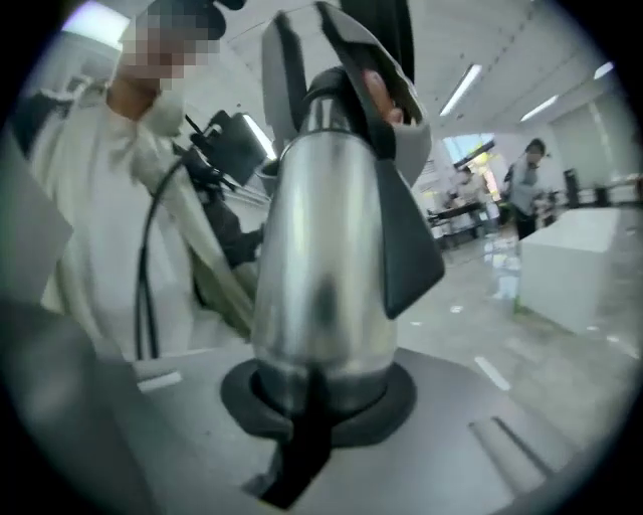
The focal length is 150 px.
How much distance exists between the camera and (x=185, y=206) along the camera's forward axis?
0.670 feet

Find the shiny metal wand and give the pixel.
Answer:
(323, 251)

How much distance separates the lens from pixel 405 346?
3.411ft
